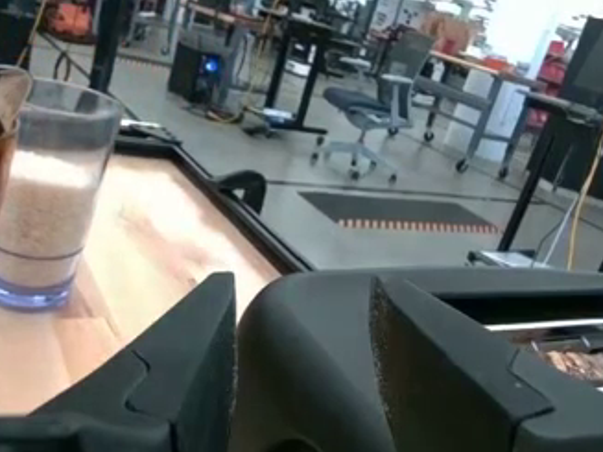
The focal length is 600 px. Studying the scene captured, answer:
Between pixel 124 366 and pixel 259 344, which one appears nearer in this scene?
pixel 124 366

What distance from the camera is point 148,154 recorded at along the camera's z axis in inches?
31.73

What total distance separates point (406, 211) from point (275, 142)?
134.6 centimetres

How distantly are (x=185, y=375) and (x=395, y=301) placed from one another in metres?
0.038

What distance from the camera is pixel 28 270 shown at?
14.93 inches

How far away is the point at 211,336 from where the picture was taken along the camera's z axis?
0.079m

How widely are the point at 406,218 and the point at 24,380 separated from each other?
12.978 feet

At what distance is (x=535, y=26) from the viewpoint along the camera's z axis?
17.299ft

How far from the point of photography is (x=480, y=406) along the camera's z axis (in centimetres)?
6.9

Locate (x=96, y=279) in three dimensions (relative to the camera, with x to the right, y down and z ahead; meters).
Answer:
(-0.164, 0.043, 0.461)

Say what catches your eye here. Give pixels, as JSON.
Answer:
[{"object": "glass", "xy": [41, 214]}]

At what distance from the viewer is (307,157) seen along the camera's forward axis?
16.031 feet

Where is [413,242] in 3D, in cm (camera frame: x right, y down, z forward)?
(67.3, 9.8, 371.2)

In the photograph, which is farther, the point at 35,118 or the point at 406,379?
the point at 35,118

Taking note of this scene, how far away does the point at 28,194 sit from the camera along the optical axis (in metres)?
0.356

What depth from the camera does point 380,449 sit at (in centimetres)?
12.9

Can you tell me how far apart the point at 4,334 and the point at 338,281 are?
0.887 feet

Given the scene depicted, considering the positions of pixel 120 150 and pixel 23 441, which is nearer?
pixel 23 441
